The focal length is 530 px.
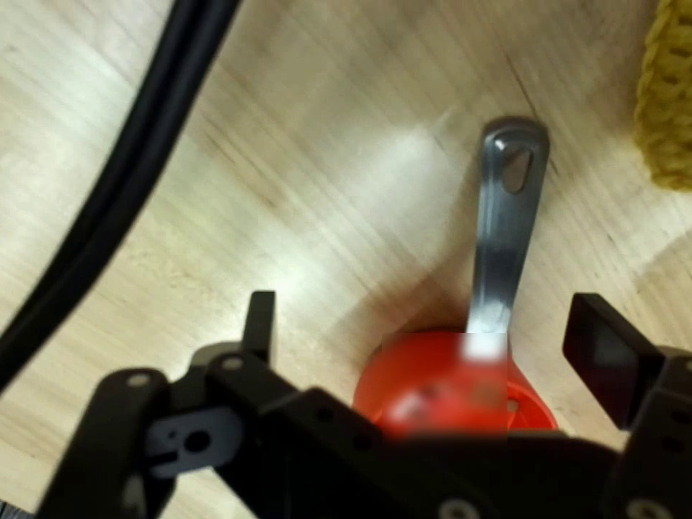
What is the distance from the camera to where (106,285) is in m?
0.193

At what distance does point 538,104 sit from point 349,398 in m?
0.140

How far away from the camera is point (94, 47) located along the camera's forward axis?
0.144 m

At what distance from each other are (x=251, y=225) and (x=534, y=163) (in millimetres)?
92

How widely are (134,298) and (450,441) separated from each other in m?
0.142

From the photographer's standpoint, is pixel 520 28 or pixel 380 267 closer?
pixel 520 28

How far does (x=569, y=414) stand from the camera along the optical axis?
23.9 cm

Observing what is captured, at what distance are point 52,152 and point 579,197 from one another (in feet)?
0.550

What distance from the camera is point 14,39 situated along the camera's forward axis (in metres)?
0.142

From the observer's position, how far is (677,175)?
13.7 cm

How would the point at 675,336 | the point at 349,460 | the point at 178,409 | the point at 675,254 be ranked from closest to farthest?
the point at 349,460 < the point at 178,409 < the point at 675,254 < the point at 675,336

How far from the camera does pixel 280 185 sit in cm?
17.0

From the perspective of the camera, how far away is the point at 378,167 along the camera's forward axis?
0.167 m

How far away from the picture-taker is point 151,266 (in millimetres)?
188

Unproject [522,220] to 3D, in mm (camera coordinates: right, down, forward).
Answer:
(56, -13, 171)

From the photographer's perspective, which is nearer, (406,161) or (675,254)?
(406,161)

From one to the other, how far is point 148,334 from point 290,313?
0.190 feet

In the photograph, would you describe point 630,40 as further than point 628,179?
No

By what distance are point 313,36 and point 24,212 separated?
113 millimetres

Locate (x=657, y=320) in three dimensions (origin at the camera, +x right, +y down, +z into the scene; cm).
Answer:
(11.8, 2.3, 20.6)

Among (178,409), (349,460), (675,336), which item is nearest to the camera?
(349,460)

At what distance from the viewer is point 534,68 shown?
150mm

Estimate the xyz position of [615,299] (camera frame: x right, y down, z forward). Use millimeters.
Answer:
(100, 15, 200)
